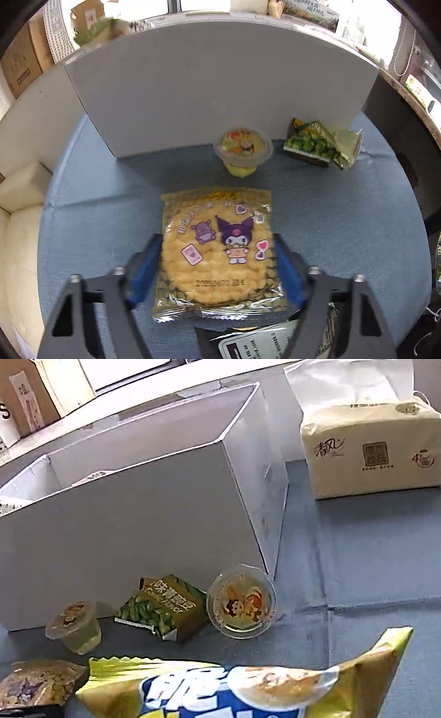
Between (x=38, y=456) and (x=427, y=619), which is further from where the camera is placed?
(x=38, y=456)

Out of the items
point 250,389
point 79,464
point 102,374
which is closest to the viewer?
point 250,389

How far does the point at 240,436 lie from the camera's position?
0.293m

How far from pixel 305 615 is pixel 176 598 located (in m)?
0.090

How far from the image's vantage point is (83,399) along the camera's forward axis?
984 mm

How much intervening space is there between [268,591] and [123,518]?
112mm

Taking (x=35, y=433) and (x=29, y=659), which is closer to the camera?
(x=29, y=659)

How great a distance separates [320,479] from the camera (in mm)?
395

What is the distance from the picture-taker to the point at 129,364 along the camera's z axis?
1056 millimetres

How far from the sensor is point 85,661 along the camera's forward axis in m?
0.304

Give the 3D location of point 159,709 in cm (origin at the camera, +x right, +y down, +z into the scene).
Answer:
(-1.3, 3.6, 8.3)

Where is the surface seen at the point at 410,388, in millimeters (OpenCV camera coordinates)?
(178, -155, 354)

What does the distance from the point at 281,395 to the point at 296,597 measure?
0.293 metres

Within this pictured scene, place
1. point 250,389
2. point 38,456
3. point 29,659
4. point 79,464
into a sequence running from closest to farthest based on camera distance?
point 29,659 < point 250,389 < point 79,464 < point 38,456

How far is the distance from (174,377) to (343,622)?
604mm

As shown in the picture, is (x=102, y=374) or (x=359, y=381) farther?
(x=102, y=374)

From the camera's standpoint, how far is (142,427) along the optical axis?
0.463 m

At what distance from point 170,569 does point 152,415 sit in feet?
0.744

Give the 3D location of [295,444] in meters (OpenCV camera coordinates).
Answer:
(0.093, -0.122, 0.513)

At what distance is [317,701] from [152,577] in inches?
9.67

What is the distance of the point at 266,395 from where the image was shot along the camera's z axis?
486 millimetres

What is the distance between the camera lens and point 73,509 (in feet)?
0.953

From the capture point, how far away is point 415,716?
180mm
